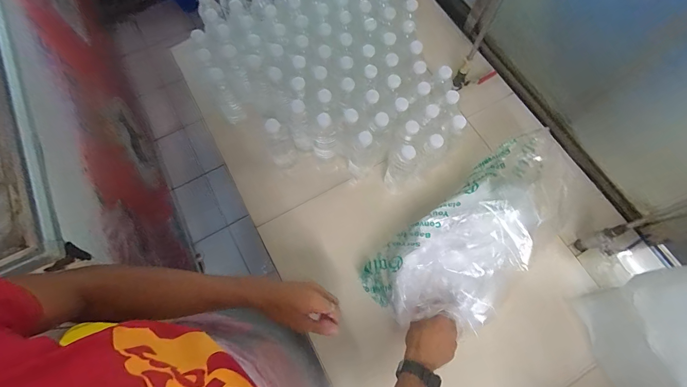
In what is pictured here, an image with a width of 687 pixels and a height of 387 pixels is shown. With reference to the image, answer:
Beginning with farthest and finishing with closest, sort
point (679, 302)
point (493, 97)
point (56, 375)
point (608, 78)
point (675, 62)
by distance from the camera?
point (493, 97)
point (608, 78)
point (675, 62)
point (679, 302)
point (56, 375)

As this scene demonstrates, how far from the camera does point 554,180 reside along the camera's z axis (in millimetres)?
670

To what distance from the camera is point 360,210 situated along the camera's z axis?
0.794 meters

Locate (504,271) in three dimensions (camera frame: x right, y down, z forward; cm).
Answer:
(32.7, 15.7, 66.1)

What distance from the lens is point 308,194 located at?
0.782m

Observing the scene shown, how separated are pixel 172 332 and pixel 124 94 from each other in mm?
1682

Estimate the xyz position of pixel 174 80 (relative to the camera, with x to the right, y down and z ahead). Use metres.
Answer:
(-0.879, -0.589, 1.701)

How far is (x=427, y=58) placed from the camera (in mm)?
935

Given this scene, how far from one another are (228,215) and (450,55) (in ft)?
3.924

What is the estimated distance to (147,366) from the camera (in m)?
0.297

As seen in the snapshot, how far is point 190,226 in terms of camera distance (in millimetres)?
1580

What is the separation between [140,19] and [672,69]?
8.402ft

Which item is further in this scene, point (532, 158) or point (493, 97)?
point (493, 97)

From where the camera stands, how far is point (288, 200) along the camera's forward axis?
30.63 inches

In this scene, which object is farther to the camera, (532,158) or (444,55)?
(444,55)

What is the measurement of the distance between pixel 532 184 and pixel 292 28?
0.628 m

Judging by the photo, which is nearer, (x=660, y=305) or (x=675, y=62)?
(x=660, y=305)

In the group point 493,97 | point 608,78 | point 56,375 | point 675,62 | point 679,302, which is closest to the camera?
point 56,375

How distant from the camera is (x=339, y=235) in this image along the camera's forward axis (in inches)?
31.20

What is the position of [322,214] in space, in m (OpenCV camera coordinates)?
(-0.050, 0.050, 0.790)

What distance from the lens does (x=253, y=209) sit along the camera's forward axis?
0.772m

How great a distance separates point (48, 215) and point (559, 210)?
1.154 metres

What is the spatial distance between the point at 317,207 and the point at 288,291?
0.298 meters
